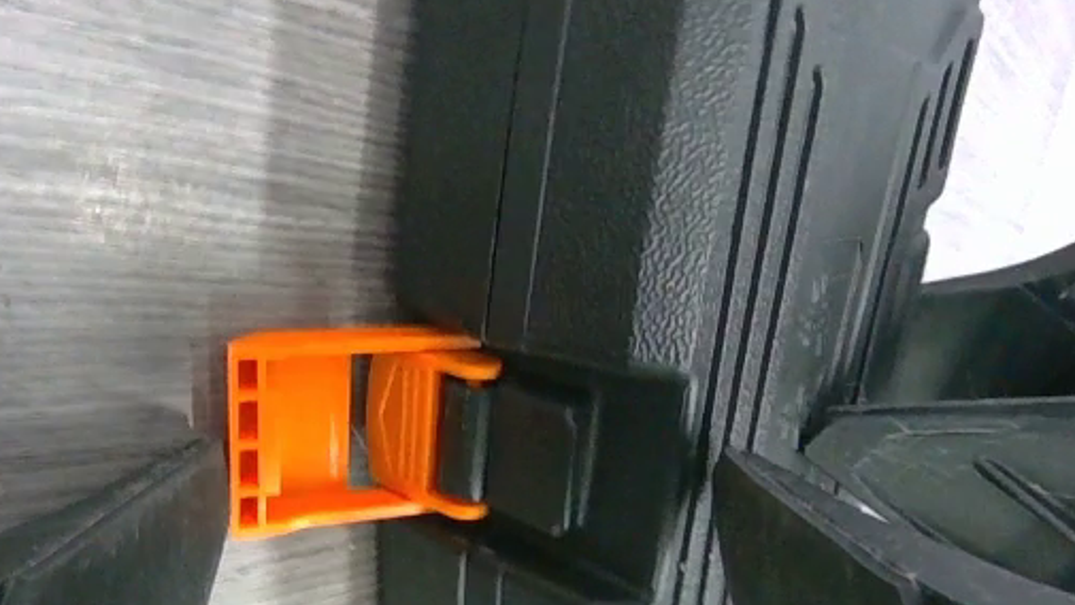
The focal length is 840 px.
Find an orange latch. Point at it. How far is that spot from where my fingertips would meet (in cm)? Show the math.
Where the fingertips would meet: pixel (467, 460), depth ~ 14.9 cm
Orange latch: pixel (288, 373), depth ~ 14.9 cm
Forward = object depth - fingertip depth = 14.9 - 14.9 = 0.0 cm
Right of the fingertips ~ -3.2 cm
Down from the fingertips ~ -1.5 cm
Total distance = sqrt(forward**2 + right**2 + down**2) = sqrt(0.0**2 + (-3.2)**2 + (-1.5)**2) = 3.5 cm
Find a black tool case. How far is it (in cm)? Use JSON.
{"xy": [695, 58], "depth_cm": 12.4}
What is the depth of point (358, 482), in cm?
16.6
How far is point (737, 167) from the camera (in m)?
0.133
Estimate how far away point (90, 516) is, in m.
0.104
